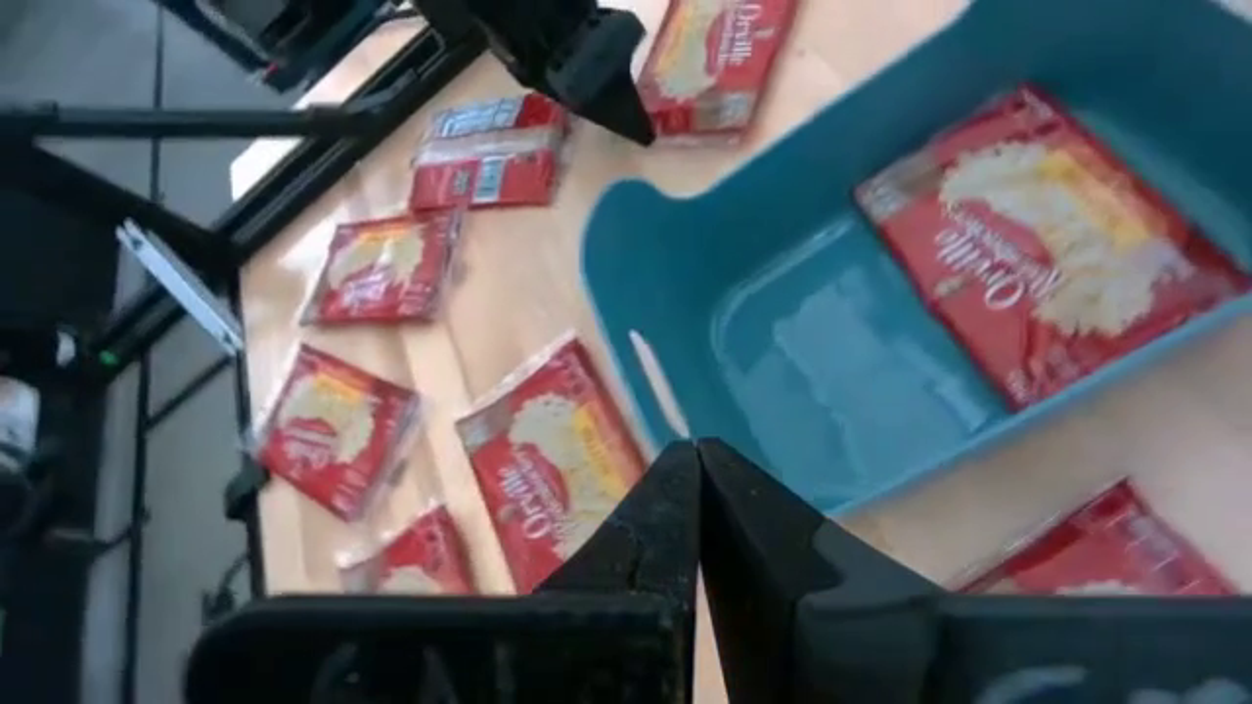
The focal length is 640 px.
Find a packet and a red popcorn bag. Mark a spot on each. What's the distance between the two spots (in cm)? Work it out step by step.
Packet: at (337, 427), depth ≈ 49.7 cm
Red popcorn bag: at (1059, 264), depth ≈ 28.5 cm
Difference in the image plane ≈ 43.5 cm
Depth difference = 49.7 − 28.5 = 21.2 cm
Distance = √(difference in the image plane² + depth difference²) = √(43.5² + 21.2²) = 48.4 cm
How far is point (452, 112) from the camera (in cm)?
57.4
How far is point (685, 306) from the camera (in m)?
0.360
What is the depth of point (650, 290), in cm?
33.4
